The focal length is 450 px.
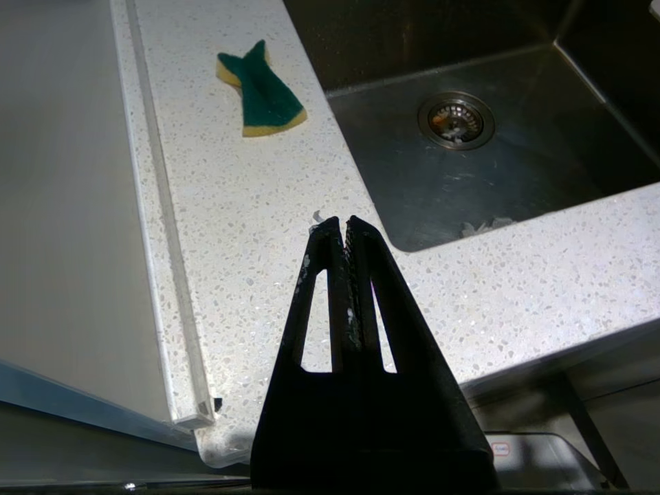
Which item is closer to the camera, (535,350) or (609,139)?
(535,350)

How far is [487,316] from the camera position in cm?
29.5

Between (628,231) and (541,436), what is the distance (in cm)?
63.6

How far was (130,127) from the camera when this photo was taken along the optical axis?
30.0cm

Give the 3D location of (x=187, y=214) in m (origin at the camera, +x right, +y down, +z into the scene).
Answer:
(-0.104, -0.024, 0.318)

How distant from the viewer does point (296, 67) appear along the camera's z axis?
0.40 m

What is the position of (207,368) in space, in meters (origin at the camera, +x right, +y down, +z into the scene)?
(-0.076, 0.074, 0.268)

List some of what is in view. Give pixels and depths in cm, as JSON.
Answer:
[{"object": "sponge", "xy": [262, 97], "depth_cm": 37.3}]

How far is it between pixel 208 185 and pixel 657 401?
33.82 inches

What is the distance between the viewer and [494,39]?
27.75 inches

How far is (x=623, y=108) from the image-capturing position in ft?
2.14

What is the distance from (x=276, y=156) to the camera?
348mm

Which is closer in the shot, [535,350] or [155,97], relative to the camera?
[535,350]

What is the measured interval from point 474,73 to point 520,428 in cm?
74.7

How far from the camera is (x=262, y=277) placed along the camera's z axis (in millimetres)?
299

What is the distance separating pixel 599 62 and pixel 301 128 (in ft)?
1.83

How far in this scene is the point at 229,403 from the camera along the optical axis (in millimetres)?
260

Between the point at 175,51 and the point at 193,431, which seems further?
the point at 175,51
